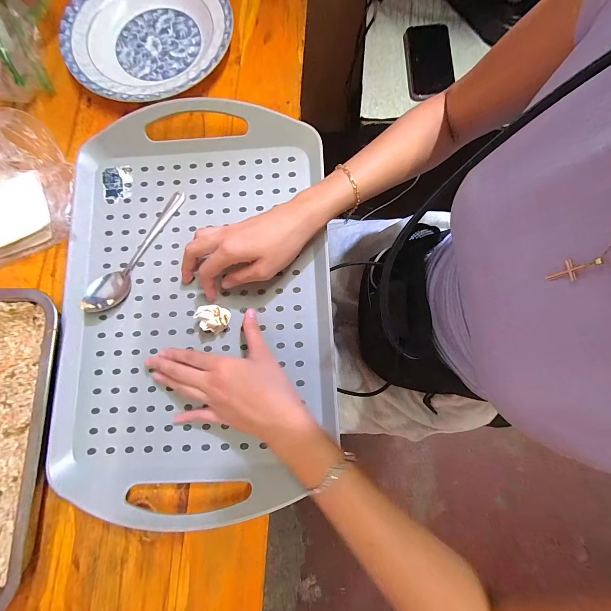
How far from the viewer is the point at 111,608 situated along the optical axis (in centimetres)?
29.8

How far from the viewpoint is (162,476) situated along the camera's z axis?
30.3cm

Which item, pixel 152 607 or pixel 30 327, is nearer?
pixel 152 607

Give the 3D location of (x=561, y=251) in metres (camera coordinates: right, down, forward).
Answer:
(0.155, -0.033, 0.178)

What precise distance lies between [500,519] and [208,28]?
1441 mm

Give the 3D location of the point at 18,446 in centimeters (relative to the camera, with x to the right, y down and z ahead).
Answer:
(-30.6, 15.0, 31.3)

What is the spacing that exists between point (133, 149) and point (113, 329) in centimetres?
22.9

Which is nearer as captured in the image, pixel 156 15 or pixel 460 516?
pixel 156 15

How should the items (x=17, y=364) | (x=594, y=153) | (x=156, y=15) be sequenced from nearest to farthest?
(x=594, y=153), (x=17, y=364), (x=156, y=15)

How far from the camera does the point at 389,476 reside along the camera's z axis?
106.1 cm

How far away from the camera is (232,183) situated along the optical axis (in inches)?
14.50

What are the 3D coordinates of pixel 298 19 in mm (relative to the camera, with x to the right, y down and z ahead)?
(-9, -403, 413)

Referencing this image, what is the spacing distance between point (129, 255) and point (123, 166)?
0.119 meters

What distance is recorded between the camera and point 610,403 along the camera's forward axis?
159 millimetres

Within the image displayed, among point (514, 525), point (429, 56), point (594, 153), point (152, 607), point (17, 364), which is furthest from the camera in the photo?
point (514, 525)

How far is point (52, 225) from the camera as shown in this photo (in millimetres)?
349

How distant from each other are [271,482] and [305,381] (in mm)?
103

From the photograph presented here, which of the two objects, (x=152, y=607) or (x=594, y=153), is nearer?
(x=594, y=153)

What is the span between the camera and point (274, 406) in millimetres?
263

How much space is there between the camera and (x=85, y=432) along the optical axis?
0.320 metres

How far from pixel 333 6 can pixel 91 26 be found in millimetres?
644

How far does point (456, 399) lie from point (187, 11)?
0.664 metres

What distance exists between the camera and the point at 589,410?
16.8 centimetres
